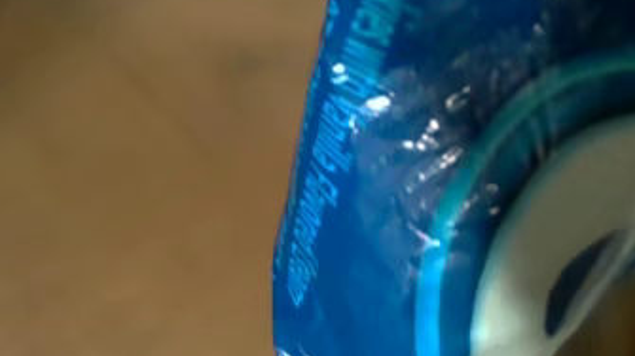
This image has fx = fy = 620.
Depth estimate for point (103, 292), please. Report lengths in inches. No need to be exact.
Somewhere near 12 inches.

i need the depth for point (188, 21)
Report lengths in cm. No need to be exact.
Close to 37 centimeters.

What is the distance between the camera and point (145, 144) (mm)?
I'd estimate 338 millimeters.

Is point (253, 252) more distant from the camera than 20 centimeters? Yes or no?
yes

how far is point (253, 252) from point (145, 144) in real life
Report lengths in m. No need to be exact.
They're about 0.09 meters apart.

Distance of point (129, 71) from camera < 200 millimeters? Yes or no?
no

